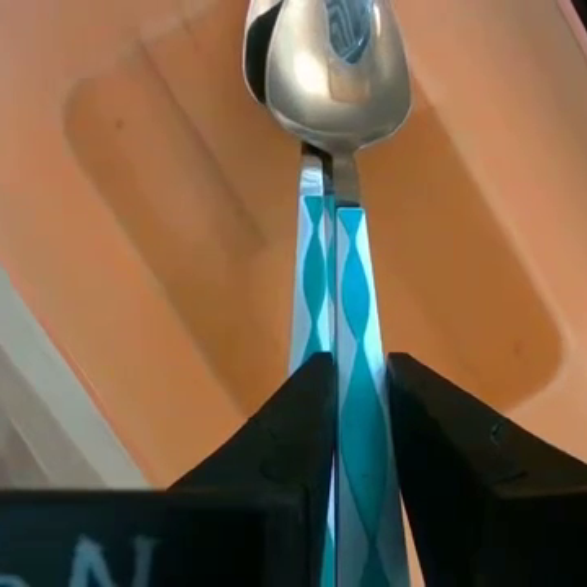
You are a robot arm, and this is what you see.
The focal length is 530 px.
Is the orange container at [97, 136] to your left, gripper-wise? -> Yes
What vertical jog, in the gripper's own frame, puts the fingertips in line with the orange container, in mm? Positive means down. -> -42
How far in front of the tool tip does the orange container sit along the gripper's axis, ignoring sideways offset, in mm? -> 79
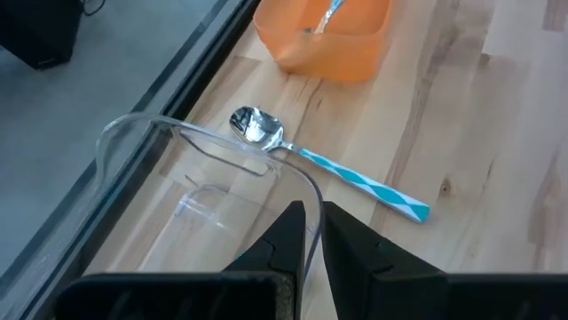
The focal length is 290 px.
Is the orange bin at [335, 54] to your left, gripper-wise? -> No
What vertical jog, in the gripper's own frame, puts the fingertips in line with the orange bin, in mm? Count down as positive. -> -59
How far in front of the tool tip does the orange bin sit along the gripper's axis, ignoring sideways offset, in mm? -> 193
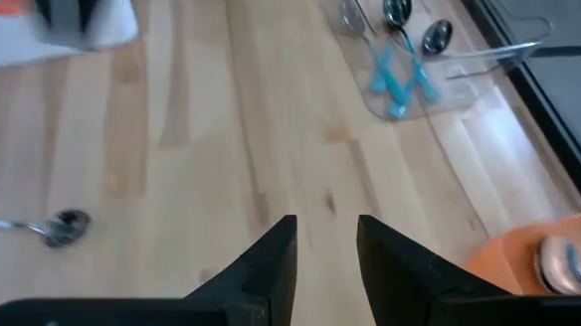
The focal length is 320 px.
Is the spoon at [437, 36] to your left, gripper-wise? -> No
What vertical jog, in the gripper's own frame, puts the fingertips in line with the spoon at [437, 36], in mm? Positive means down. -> -79
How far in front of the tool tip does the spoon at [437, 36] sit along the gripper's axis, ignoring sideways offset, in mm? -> 361
